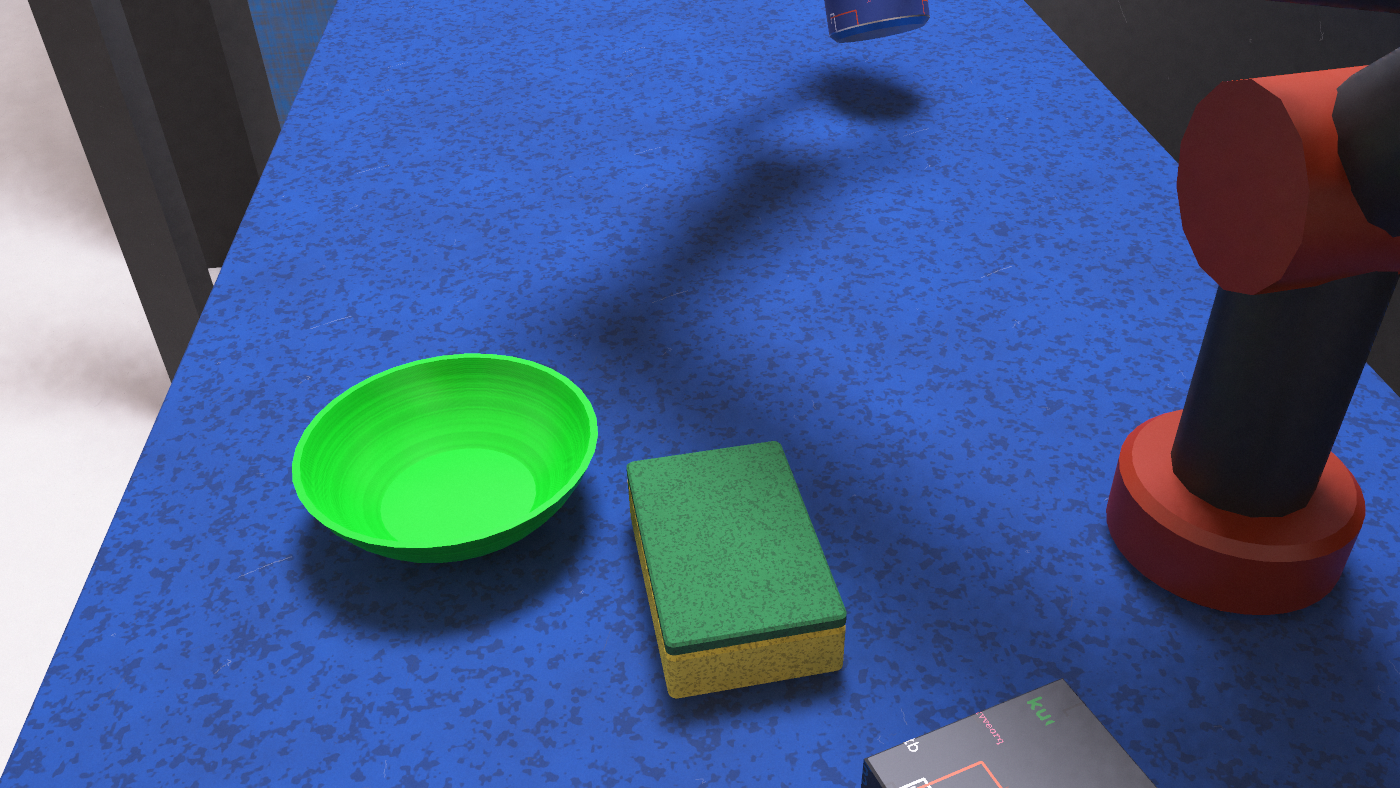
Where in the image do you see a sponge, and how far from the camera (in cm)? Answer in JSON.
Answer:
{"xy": [733, 570], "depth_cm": 41.2}

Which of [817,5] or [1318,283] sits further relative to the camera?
[817,5]

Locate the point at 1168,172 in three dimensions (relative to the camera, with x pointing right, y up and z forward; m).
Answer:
(0.281, 0.133, 0.704)

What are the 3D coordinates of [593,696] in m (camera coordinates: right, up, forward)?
(-0.037, -0.105, 0.406)

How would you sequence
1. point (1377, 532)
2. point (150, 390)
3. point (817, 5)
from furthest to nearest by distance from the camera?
1. point (150, 390)
2. point (817, 5)
3. point (1377, 532)

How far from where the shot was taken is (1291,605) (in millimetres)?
421

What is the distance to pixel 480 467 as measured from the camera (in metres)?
0.498

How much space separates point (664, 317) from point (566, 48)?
380 millimetres

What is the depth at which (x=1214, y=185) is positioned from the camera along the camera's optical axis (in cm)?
37.0

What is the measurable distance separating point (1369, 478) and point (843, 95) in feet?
1.441

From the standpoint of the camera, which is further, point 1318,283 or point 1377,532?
point 1377,532

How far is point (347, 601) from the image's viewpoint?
445 mm

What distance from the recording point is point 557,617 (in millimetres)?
436

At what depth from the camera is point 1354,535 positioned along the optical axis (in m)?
0.415

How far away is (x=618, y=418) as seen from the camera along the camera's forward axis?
1.736ft

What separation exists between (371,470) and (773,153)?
1.178 ft

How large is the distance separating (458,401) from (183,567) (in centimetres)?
12.8

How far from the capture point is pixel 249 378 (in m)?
0.561
